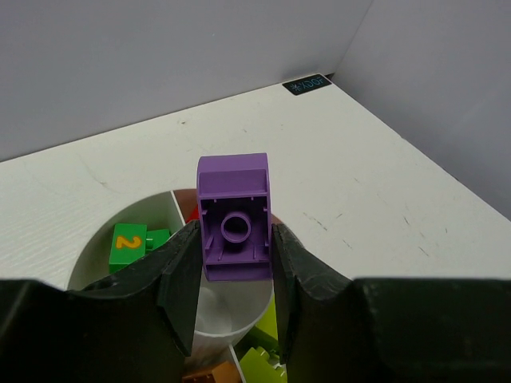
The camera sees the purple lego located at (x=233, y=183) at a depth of 14 centimetres.
